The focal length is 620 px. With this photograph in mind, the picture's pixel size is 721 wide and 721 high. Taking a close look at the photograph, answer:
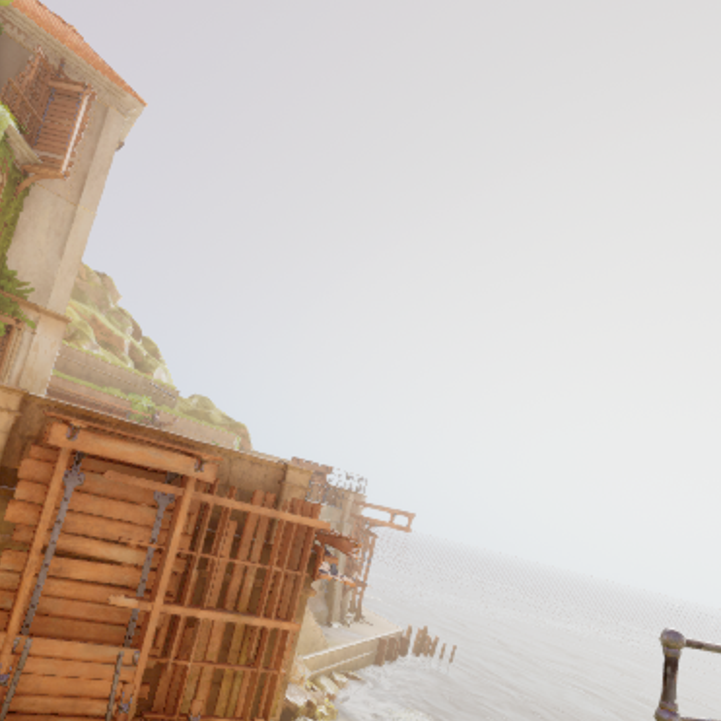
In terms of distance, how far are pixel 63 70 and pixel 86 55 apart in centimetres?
146

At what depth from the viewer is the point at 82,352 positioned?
2721cm

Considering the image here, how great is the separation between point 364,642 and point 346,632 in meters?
1.34

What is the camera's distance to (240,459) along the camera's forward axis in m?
10.9

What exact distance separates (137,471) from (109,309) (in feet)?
114

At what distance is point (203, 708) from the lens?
9891 mm

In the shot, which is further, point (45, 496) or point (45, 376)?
point (45, 376)

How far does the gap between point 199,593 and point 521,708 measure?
3169 cm

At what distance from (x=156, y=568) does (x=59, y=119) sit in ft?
55.2

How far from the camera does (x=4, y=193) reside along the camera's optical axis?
747 inches

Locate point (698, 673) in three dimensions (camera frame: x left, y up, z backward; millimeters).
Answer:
(-39101, -37172, -75411)

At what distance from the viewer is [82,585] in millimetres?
8942

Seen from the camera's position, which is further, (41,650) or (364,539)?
(364,539)

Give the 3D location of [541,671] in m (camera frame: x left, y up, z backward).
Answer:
(-13.75, -24.43, -48.57)

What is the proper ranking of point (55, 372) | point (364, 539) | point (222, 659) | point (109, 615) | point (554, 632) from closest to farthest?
point (109, 615), point (222, 659), point (55, 372), point (364, 539), point (554, 632)

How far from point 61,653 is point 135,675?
1208 millimetres

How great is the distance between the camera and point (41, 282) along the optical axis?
66.3 feet

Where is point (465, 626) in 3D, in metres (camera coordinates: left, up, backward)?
(-10.22, -27.20, -62.58)

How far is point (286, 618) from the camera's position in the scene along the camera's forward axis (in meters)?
10.8

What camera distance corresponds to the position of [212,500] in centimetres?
1001

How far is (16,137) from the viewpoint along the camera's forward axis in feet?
60.1

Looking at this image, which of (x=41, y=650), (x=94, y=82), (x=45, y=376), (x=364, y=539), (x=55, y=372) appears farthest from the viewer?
(x=364, y=539)

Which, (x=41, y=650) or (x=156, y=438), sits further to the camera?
(x=156, y=438)
